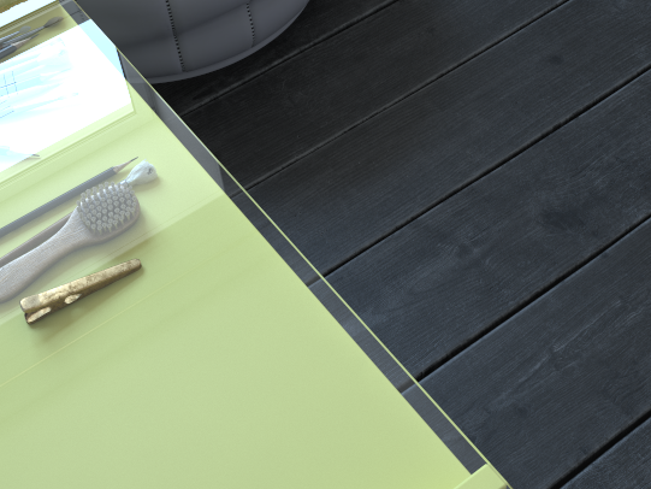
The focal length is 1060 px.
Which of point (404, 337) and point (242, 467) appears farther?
point (242, 467)

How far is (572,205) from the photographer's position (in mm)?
1349

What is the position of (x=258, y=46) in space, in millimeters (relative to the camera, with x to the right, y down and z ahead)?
(-100, -294, 1565)

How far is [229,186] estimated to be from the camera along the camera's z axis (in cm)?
1046

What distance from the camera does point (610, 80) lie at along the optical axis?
4.83 ft

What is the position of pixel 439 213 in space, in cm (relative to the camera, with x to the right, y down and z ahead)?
(14, -4, 136)

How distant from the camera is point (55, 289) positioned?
10.7 metres

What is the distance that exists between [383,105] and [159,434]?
9.57 meters

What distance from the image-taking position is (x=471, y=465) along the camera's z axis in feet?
33.1

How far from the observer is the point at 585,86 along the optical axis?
4.82 ft

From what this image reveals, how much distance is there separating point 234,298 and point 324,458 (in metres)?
1.70

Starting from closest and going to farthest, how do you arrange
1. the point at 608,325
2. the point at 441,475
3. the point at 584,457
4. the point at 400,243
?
the point at 584,457
the point at 608,325
the point at 400,243
the point at 441,475

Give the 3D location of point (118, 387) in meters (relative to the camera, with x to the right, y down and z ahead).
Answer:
(-2.04, 1.38, 10.71)

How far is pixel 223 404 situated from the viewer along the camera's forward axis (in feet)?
35.0

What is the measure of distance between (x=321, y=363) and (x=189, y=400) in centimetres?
135

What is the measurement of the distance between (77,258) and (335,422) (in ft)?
9.74

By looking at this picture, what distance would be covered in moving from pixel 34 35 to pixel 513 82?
9406 mm

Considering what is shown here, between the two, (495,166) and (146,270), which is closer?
(495,166)

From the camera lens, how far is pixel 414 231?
4.40ft

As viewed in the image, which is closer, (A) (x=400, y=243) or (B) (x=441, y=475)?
(A) (x=400, y=243)

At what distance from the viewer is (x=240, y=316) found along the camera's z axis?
10640 millimetres

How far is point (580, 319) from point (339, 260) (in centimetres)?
29

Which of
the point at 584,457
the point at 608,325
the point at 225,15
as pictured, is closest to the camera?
the point at 584,457
